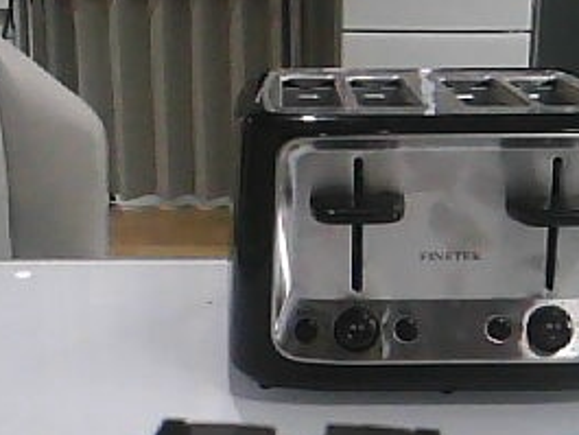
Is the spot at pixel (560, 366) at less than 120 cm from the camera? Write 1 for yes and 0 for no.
1

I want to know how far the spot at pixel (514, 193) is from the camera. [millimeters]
Around 624 mm

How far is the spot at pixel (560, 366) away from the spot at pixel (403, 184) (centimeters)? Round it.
Around 15 cm

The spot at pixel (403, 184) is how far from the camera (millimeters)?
Around 621 mm

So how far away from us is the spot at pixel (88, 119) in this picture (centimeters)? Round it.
Around 170 cm

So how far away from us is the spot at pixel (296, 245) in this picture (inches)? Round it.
Around 25 in

